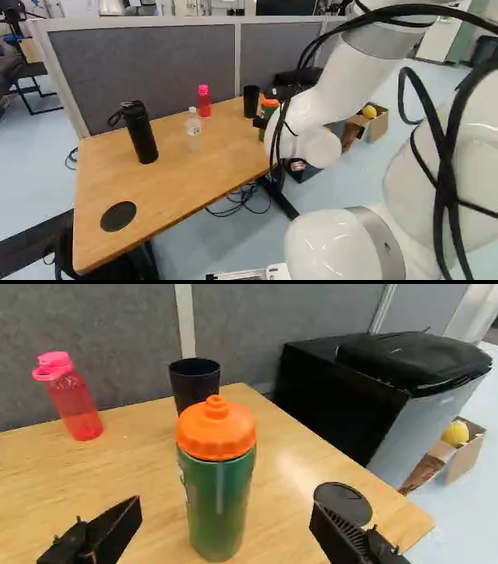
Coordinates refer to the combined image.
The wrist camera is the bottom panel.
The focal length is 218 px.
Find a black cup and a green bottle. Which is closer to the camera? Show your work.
Black cup: at (193, 381), depth ≈ 34.4 cm
Green bottle: at (219, 502), depth ≈ 20.3 cm
Compare the depths: 20.3 < 34.4
Closer to the camera: green bottle
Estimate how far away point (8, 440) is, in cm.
47.6
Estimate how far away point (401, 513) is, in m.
0.356
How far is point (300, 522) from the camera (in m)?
0.340
